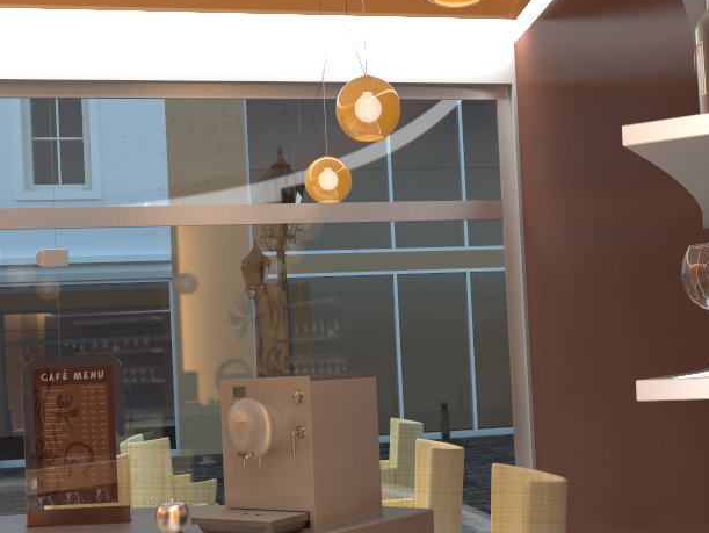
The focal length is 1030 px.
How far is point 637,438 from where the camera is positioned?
17.8ft

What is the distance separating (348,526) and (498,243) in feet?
18.2

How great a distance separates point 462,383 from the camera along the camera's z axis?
752cm

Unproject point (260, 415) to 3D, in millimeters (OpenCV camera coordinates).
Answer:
(-204, 324, 2251)

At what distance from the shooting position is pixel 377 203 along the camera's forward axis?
757 cm

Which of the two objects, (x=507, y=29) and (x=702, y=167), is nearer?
(x=702, y=167)

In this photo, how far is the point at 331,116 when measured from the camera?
24.9 ft

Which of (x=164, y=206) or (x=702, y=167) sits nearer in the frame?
(x=702, y=167)

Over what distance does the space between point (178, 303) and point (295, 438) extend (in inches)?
204

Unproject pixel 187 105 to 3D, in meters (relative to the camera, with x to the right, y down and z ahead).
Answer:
(-1.17, -1.13, 7.47)

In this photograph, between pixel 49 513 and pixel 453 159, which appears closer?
pixel 49 513

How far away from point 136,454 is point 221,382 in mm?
5021

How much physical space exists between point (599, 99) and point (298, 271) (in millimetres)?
2559

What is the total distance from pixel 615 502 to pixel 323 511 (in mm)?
4014

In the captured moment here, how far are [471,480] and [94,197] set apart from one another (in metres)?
3.34

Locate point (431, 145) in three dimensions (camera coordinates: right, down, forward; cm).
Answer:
(57, -89, 767)

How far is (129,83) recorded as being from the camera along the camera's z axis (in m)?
7.43

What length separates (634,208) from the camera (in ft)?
17.7

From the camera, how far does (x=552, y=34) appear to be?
684 centimetres

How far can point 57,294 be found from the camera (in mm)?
7229

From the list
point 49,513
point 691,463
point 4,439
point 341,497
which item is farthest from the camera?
point 4,439

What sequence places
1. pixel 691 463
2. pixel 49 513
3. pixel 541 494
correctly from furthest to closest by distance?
pixel 691 463, pixel 541 494, pixel 49 513

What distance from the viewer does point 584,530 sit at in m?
6.43
